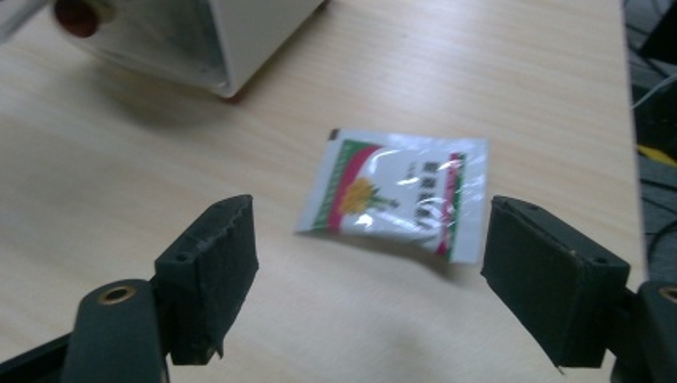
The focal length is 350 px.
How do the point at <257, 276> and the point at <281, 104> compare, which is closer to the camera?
The point at <257, 276>

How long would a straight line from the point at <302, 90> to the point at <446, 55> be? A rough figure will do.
11cm

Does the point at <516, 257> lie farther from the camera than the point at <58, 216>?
No

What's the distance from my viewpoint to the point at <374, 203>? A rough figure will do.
16cm

